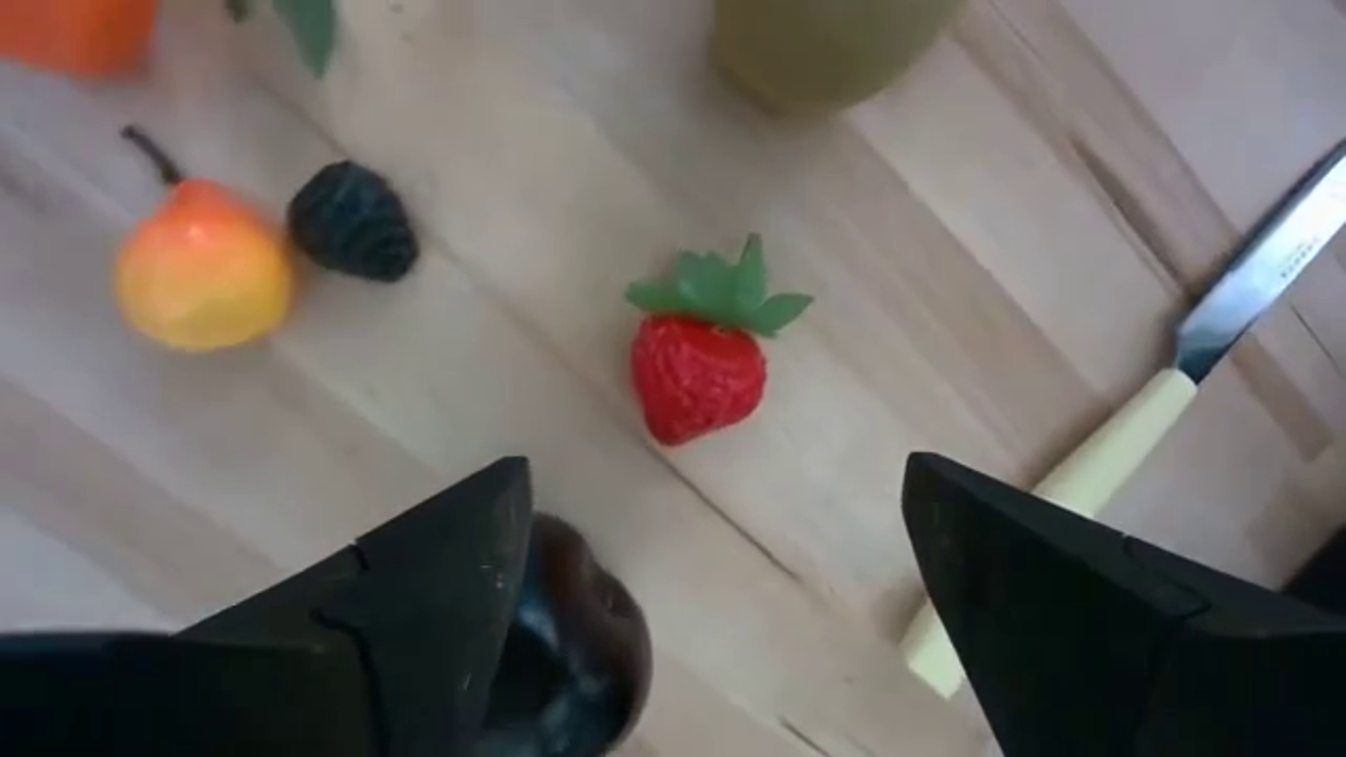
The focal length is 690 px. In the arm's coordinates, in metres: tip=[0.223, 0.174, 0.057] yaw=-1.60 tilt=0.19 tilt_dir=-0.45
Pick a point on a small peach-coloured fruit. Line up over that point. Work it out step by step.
Small peach-coloured fruit: at (200, 263)
Where the gripper would land: (703, 423)
Offset right in the image ~ -0.100 m
Offset up in the image ~ 0.035 m
Image right, in the arm's axes = (cos(yaw), sin(yaw)) = (cos(-1.60), sin(-1.60)) = (-0.029, -1.000)
Image up, in the arm's axes = (-sin(yaw), cos(yaw)) = (1.000, -0.029)
Move = offset right * image right + offset up * image up = -0.100 * (-0.029, -1.000) + 0.035 * (1.000, -0.029) = (0.038, 0.099) m
Target = tip + move = (0.223, 0.174) + (0.038, 0.099) = (0.261, 0.273) m
Length of the move = sqrt(0.038**2 + 0.099**2) = 0.106 m
Lined up already (within 0.02 m)? 0.106 >= 0.02, so no
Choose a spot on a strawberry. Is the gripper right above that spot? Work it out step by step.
Strawberry: at (701, 362)
Where the gripper would land: (703, 423)
Offset right in the image ~ -0.001 m
Offset up in the image ~ 0.014 m
Image right, in the arm's axes = (cos(yaw), sin(yaw)) = (cos(-1.60), sin(-1.60)) = (-0.029, -1.000)
Image up, in the arm's axes = (-sin(yaw), cos(yaw)) = (1.000, -0.029)
Move = offset right * image right + offset up * image up = -0.001 * (-0.029, -1.000) + 0.014 * (1.000, -0.029) = (0.014, 0.001) m
Target = tip + move = (0.223, 0.174) + (0.014, 0.001) = (0.237, 0.175) m
Length of the move = sqrt(0.014**2 + 0.001**2) = 0.014 m
Lined up (within 0.02 m)? 0.014 < 0.02, so yes
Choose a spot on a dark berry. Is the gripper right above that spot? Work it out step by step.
Dark berry: at (352, 219)
Where the gripper would land: (703, 423)
Offset right in the image ~ -0.073 m
Offset up in the image ~ 0.044 m
Image right, in the arm's axes = (cos(yaw), sin(yaw)) = (cos(-1.60), sin(-1.60)) = (-0.029, -1.000)
Image up, in the arm's axes = (-sin(yaw), cos(yaw)) = (1.000, -0.029)
Move = offset right * image right + offset up * image up = -0.073 * (-0.029, -1.000) + 0.044 * (1.000, -0.029) = (0.046, 0.072) m
Target = tip + move = (0.223, 0.174) + (0.046, 0.072) = (0.269, 0.246) m
Length of the move = sqrt(0.046**2 + 0.072**2) = 0.085 m
Lined up (within 0.02 m)? 0.085 >= 0.02, so no
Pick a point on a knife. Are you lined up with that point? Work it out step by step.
Knife: at (1147, 400)
Where the gripper would land: (703, 423)
Offset right in the image ~ 0.125 m
Offset up in the image ~ -0.002 m
Image right, in the arm's axes = (cos(yaw), sin(yaw)) = (cos(-1.60), sin(-1.60)) = (-0.029, -1.000)
Image up, in the arm's axes = (-sin(yaw), cos(yaw)) = (1.000, -0.029)
Move = offset right * image right + offset up * image up = 0.125 * (-0.029, -1.000) + (-0.002) * (1.000, -0.029) = (-0.006, -0.125) m
Target = tip + move = (0.223, 0.174) + (-0.006, -0.125) = (0.217, 0.049) m
Length of the move = sqrt((-0.006)**2 + (-0.125)**2) = 0.125 m
Lined up (within 0.02 m)? 0.125 >= 0.02, so no
